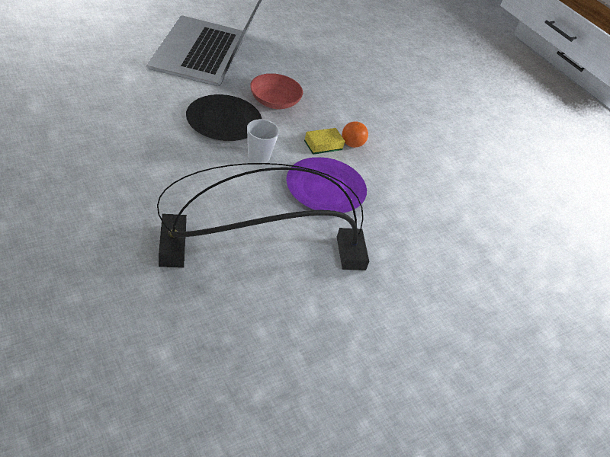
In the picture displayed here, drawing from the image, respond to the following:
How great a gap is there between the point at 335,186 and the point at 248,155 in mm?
256

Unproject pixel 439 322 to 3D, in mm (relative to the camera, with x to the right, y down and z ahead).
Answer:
(310, 217, 1396)

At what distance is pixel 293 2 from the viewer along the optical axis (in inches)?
92.28

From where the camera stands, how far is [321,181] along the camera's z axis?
1.653 metres

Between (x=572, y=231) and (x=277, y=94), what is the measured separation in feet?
3.153

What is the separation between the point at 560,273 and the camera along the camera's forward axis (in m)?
1.578

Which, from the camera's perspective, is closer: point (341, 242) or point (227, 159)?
point (341, 242)

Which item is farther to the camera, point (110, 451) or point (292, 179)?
point (292, 179)

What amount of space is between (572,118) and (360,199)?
0.981 m

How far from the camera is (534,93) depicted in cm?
219.1

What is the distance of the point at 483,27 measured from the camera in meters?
2.488

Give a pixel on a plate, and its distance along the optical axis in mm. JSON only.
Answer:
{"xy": [322, 189], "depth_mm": 1633}

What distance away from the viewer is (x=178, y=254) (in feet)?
4.406

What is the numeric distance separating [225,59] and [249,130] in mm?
449

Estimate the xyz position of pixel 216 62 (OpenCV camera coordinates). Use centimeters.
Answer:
(-28.5, -53.5, 194.9)

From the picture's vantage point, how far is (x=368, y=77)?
2.069 meters

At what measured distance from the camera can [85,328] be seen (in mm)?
1228

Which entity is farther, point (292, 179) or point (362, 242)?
point (292, 179)
